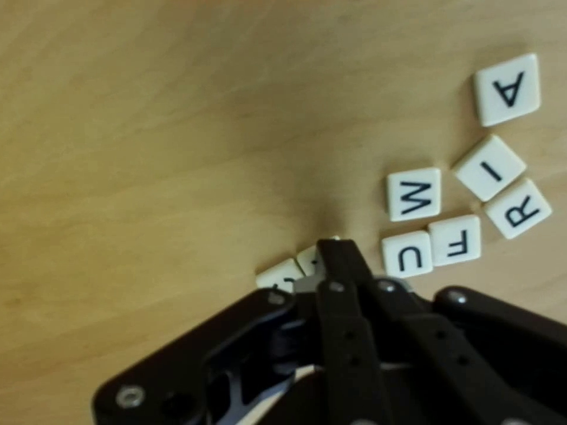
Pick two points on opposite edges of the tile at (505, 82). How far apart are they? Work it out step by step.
Actual size ≈ 1.9 cm
Opposite edges: (499, 63), (518, 116)
Size in pixels = sqrt((518 - 499)^2 + (116 - 63)^2) = 56 px
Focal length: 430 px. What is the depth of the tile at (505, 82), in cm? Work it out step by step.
Distance = focal length * actual size / size in pixels = 430 * 1.9 / 56 = 14.6 cm
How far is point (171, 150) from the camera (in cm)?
15.5
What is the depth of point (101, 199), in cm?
16.4
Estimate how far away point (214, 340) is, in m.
0.102
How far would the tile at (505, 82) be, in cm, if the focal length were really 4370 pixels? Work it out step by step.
Distance = focal length * actual size / size in pixels = 4370 * 1.9 / 56 = 148.3 cm
